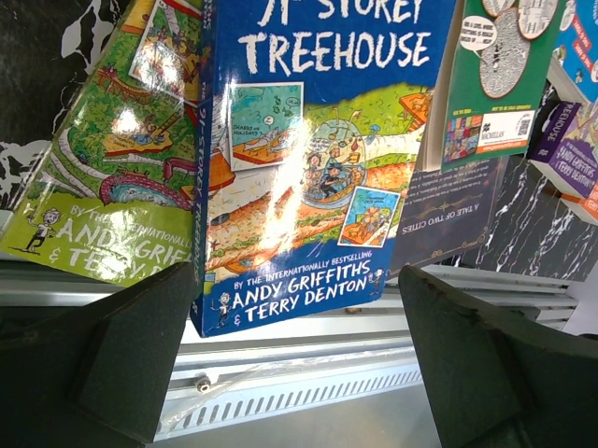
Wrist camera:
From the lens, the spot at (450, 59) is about twenty-two centimetres away.
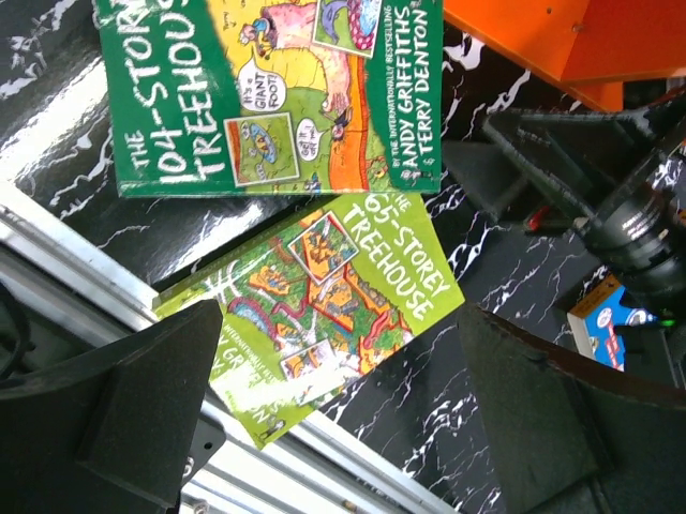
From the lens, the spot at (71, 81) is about twenty-three centimetres away.
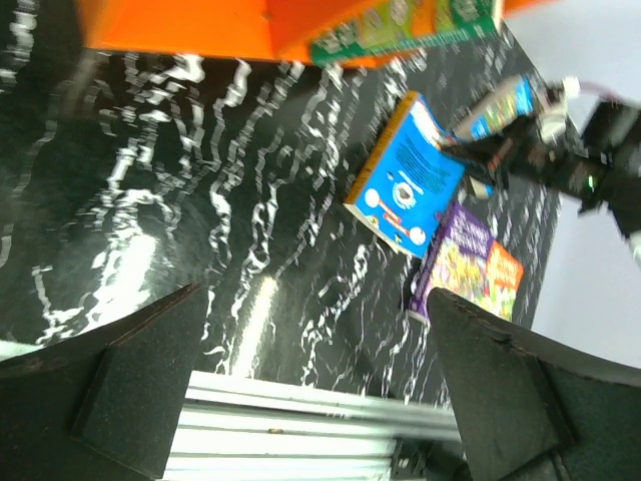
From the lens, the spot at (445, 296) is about thirteen centimetres away.
